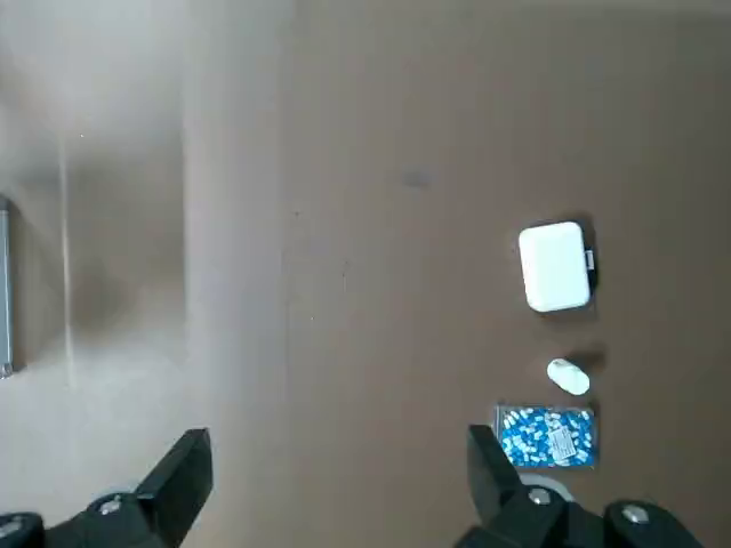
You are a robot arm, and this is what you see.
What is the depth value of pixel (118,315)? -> Roughly 594 millimetres.
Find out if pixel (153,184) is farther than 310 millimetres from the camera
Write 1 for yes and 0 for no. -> 1
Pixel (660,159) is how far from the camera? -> Roughly 572 millimetres.
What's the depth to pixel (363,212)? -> Roughly 580 millimetres.
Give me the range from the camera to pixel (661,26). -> Roughly 559 millimetres.
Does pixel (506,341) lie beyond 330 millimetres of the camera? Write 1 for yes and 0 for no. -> 1
